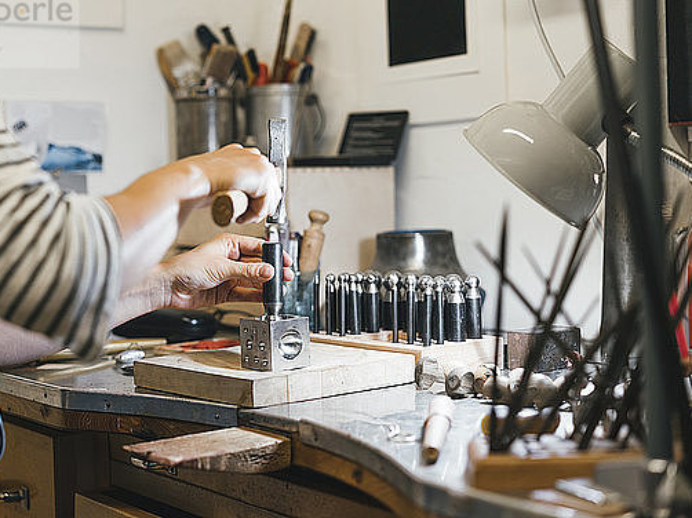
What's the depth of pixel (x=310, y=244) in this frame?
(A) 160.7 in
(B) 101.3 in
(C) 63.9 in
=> C
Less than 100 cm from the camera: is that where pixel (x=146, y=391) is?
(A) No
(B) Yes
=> A
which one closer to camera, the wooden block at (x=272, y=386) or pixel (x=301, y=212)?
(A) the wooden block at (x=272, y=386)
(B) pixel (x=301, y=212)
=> A
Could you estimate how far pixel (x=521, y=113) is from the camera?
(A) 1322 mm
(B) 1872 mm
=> A
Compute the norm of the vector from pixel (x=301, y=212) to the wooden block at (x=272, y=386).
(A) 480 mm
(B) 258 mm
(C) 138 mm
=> A
